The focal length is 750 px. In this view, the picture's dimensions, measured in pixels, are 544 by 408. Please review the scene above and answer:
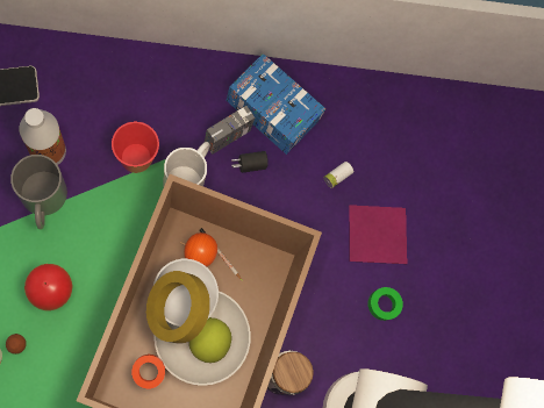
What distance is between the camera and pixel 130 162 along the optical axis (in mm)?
1354

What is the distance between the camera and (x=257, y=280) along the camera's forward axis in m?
1.34

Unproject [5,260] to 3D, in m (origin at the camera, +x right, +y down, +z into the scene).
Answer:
(-0.469, 0.100, 1.277)

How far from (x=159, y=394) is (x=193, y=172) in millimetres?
402

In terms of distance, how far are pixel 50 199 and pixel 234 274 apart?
1.144 feet

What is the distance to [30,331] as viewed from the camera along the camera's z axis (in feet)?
4.11

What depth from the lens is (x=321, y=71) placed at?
4.802 ft

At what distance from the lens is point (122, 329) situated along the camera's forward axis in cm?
127.6

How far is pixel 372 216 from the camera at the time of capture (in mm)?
1401

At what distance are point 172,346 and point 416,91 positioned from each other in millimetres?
676

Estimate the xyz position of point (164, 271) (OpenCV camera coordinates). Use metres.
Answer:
(-0.179, 0.112, 1.236)

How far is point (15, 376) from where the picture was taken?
1.23 metres

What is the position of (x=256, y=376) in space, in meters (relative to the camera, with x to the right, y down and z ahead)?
(-0.025, 0.283, 1.227)

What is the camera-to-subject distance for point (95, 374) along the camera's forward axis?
3.701 feet

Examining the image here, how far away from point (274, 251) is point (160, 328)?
0.28 meters

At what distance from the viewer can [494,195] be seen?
145.2 cm

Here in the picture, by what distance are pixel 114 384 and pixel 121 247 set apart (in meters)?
0.24
